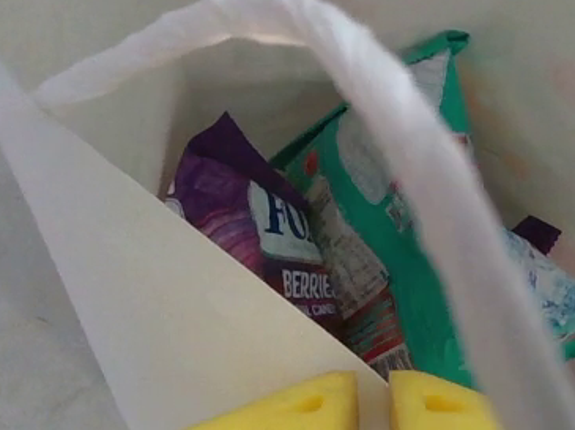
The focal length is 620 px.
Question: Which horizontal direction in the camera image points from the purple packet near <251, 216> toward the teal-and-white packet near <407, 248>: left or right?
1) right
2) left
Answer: 1

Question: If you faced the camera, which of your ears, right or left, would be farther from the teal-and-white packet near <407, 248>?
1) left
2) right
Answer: 2

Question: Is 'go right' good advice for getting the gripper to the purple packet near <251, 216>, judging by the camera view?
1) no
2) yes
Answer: 1

